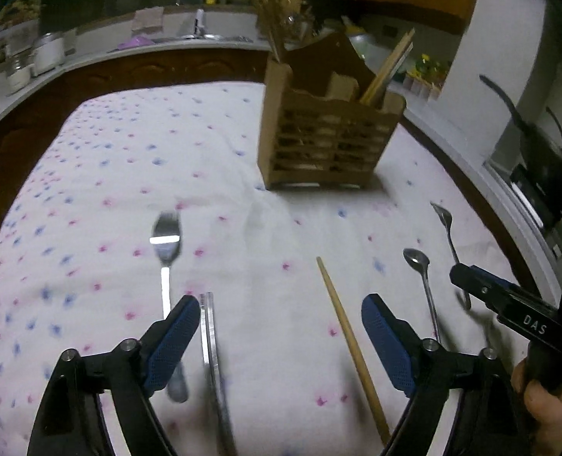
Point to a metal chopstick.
(x=211, y=350)
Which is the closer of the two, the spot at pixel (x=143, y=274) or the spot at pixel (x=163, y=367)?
The spot at pixel (x=163, y=367) is closest.
